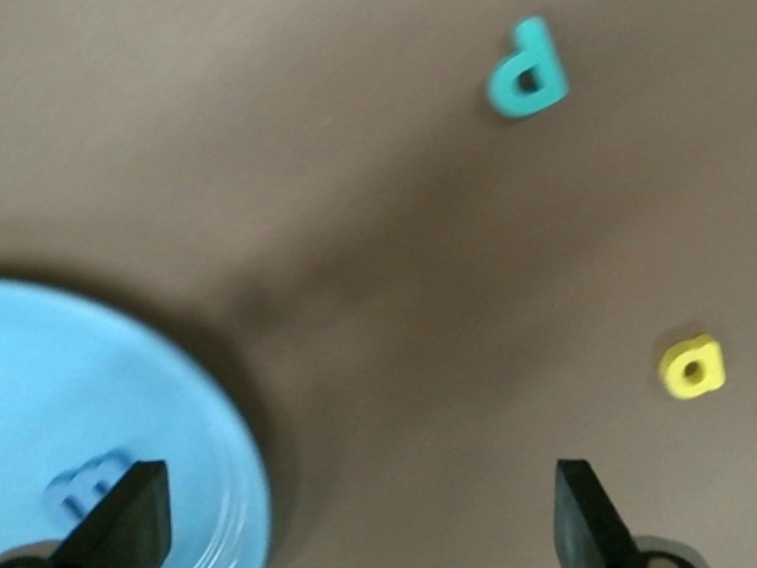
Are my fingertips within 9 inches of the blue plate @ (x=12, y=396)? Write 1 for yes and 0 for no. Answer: 1
